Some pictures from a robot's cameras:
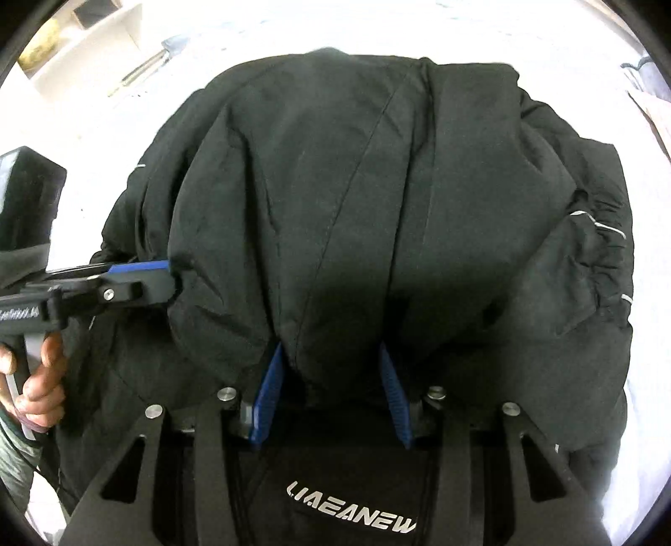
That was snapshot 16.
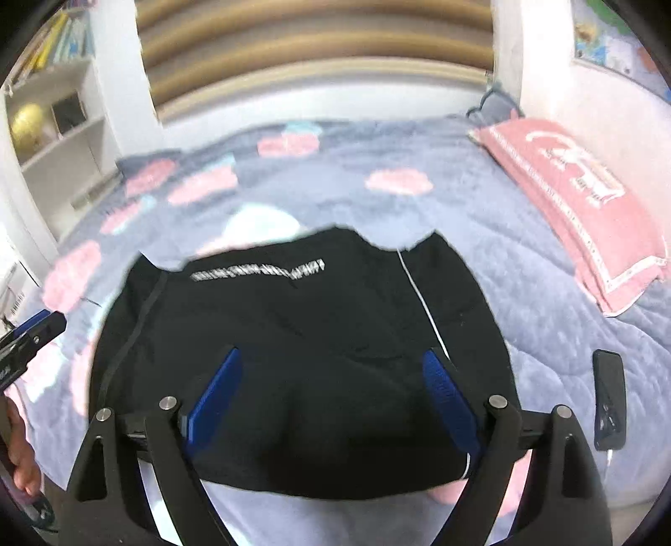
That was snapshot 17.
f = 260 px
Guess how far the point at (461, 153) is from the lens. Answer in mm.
657
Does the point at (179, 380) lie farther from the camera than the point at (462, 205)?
No
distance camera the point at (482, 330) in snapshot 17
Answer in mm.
208
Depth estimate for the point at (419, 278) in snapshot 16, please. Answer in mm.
95
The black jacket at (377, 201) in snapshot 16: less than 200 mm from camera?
Yes
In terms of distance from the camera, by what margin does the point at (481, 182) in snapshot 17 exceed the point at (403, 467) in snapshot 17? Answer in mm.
392
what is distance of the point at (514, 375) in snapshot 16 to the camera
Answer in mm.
98
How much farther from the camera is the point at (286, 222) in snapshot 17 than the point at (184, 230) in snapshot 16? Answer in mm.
367
